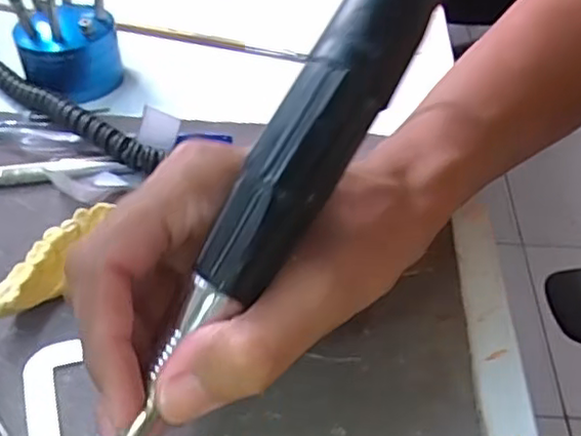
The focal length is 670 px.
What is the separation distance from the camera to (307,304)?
0.188 m

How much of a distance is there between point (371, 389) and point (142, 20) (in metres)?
0.468

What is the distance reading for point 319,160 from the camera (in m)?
0.184

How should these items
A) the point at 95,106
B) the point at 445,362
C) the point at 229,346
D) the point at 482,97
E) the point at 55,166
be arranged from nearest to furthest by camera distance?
the point at 229,346, the point at 445,362, the point at 482,97, the point at 55,166, the point at 95,106

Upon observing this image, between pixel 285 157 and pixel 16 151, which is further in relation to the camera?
pixel 16 151

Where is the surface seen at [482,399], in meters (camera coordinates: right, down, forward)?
(0.070, 0.066, 0.248)

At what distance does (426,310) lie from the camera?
27.6 centimetres

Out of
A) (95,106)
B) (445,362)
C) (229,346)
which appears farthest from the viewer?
(95,106)

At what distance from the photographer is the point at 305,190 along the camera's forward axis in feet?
0.602

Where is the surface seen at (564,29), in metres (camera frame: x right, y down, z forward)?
(0.131, -0.090, 0.316)

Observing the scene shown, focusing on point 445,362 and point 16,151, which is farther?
point 16,151

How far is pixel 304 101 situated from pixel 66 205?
6.99 inches

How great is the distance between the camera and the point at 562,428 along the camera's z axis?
65.5cm

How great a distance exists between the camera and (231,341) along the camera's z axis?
0.579 feet

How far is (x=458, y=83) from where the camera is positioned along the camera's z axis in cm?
29.4

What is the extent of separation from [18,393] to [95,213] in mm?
77

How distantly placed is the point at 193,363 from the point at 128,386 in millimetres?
19

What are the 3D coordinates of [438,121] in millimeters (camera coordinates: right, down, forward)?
(59, -38, 263)

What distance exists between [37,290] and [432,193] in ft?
0.522

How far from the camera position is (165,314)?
0.732ft

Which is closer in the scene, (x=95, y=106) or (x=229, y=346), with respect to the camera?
(x=229, y=346)

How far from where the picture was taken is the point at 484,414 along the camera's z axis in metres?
0.243

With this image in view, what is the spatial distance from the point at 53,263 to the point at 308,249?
129mm
